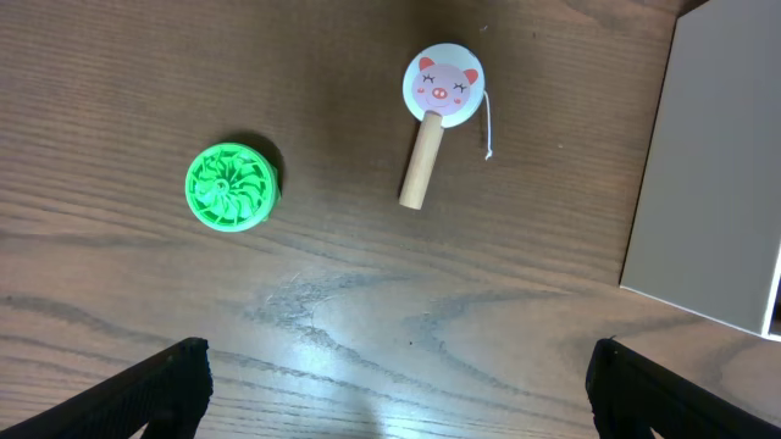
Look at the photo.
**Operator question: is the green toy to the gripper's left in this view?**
Yes

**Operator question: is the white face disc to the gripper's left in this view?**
No

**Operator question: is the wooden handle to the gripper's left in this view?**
No

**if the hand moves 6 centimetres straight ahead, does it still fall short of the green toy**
Yes

